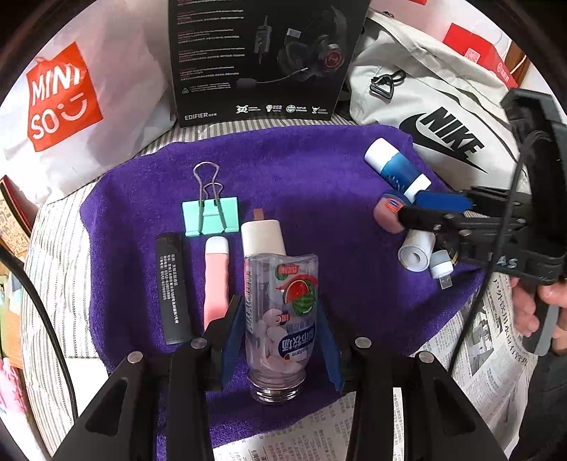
Is it the black bar near [172, 287] or the point at [434, 241] that's closer to the camera? Reply in plain English.
Looking at the black bar near [172, 287] and the point at [434, 241], what sits nearer the lens is the black bar near [172, 287].
In this picture, how far from the camera is the mint binder clip near [208, 215]? A rough figure will do. Reply in plain English.
In camera coordinates, the mint binder clip near [208, 215] has a depth of 15cm.
How much farther from the camera is the black headset box near [262, 60] than the pink tube near [215, 280]? A rough figure will do. Reply in plain English.
Along the optical axis, the black headset box near [262, 60] is offset behind the pink tube near [215, 280] by 4cm.
For the white case near [262, 235] and the purple towel near [319, 170], whose distance to the camera is larger? Reply in plain English.
Measured from the camera, the farther of the white case near [262, 235] and the purple towel near [319, 170] is the purple towel.
What distance separates the white Nike bag near [442, 131] from the camera? A rough figure will do. Reply in plain English.
The distance from the camera to the white Nike bag near [442, 131] comes out to 20cm.
